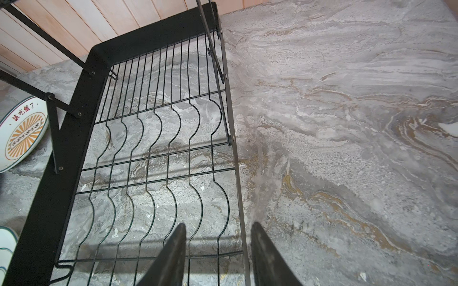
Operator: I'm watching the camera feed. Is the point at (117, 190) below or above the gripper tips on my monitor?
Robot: above
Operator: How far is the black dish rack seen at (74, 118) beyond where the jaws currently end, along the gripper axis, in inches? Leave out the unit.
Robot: 9
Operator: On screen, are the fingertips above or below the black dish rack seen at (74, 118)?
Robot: below
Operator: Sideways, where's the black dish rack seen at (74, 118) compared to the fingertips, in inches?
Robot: left 10
